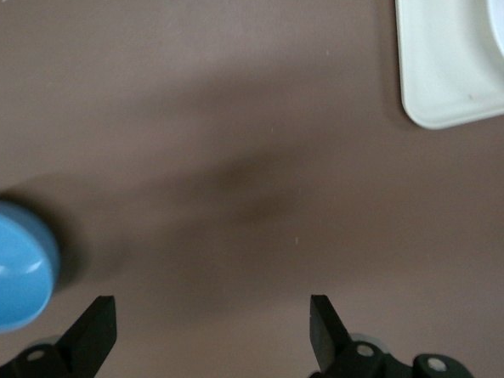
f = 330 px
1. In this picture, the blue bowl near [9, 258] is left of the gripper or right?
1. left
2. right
1
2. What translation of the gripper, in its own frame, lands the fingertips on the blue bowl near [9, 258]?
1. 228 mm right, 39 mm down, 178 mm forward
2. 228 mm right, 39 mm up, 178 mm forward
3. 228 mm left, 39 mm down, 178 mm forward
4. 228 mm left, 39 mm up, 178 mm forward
3
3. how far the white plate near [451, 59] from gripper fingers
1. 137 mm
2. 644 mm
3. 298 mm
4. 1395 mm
3
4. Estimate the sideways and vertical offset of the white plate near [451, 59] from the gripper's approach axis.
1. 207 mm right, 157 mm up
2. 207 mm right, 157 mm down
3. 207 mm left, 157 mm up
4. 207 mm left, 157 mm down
1
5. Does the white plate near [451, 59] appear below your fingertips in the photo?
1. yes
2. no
2
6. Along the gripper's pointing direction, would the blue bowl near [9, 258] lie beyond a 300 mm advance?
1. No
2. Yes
1
